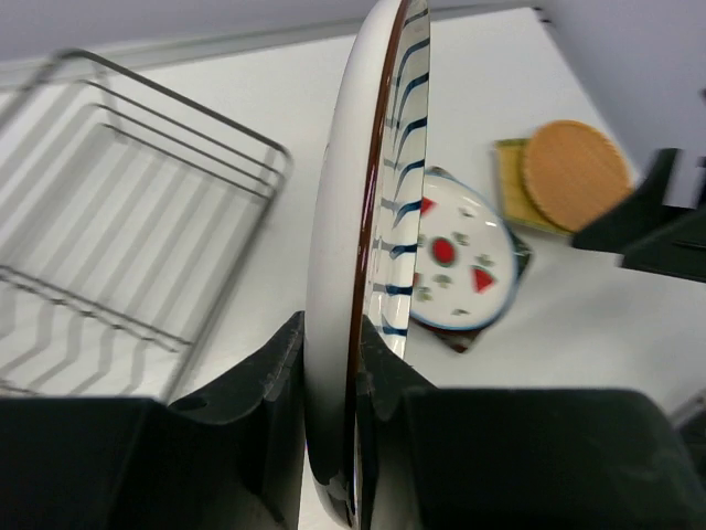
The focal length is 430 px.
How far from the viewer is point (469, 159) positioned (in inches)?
25.19

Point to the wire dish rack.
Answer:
[121,220]

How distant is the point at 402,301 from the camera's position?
263 mm

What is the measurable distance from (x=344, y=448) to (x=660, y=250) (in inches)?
11.64

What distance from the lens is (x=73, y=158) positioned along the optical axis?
0.491m

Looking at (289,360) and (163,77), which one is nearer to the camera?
(289,360)

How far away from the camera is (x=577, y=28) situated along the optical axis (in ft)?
2.546

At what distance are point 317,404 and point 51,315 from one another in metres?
0.446

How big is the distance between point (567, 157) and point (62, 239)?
2.215 ft

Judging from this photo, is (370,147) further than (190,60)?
No

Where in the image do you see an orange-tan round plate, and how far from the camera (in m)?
[574,171], 0.637 m

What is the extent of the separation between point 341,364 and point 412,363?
0.439m

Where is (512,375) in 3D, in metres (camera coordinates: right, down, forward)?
(0.210, 0.133, 0.550)

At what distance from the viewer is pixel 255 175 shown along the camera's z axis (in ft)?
1.794

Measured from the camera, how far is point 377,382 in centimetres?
8.5

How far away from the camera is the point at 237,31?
0.611m

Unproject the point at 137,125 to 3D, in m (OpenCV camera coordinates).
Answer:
(-0.261, -0.181, 0.529)

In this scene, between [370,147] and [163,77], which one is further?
[163,77]

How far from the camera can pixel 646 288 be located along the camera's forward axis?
651mm
